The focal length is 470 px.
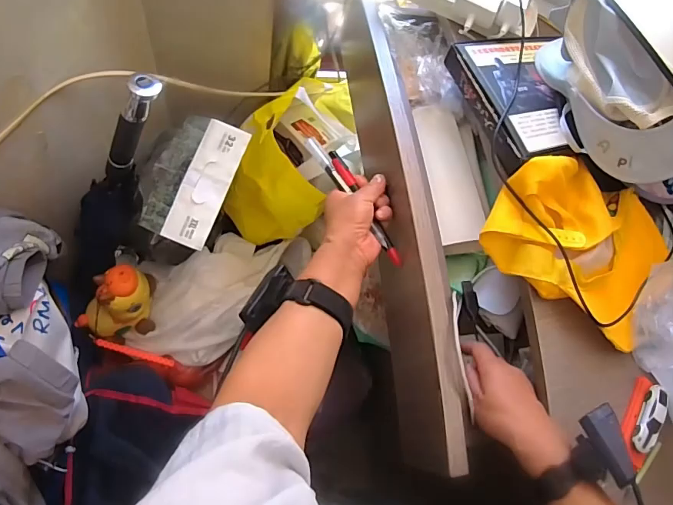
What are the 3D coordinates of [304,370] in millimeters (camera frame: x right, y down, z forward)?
(-24, 93, 364)

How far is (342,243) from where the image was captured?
0.450m

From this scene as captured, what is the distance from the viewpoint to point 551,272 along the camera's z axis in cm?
41.3

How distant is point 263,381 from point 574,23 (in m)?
0.480

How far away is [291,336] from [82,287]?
0.552 meters

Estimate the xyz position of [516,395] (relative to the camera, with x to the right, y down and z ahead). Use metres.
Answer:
(0.158, 0.123, 0.377)

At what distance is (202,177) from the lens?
23.71 inches

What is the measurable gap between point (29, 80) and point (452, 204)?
50.4cm

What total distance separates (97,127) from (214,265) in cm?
31.1

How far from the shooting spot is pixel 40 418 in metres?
0.374

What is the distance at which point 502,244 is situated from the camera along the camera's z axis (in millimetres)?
433

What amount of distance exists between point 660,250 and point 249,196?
59.5 centimetres

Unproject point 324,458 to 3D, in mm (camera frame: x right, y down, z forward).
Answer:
(-21, 454, 979)

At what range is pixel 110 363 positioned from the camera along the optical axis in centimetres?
74.6

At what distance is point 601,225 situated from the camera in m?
0.438

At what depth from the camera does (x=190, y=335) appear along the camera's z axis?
832 millimetres

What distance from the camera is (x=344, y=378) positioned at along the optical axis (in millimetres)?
944
